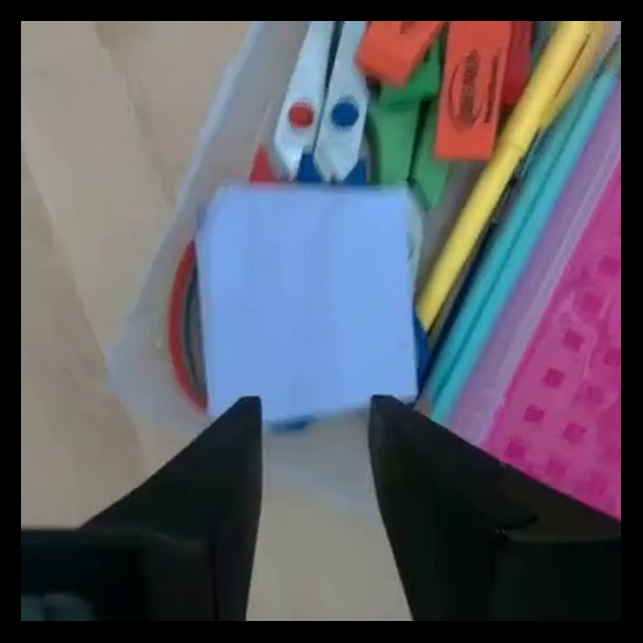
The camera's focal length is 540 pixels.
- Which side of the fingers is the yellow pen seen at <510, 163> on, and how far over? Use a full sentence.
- To line the gripper up with the yellow pen seen at <510, 163>, it needs to move 3.1 inches right.
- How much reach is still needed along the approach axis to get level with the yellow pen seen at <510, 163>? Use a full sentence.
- The approach-axis offset between the TCP and the yellow pen seen at <510, 163> is 4.3 inches.
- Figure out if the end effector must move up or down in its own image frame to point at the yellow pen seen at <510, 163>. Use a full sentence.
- In this camera frame, the fingers aim at the yellow pen seen at <510, 163> once they move up.
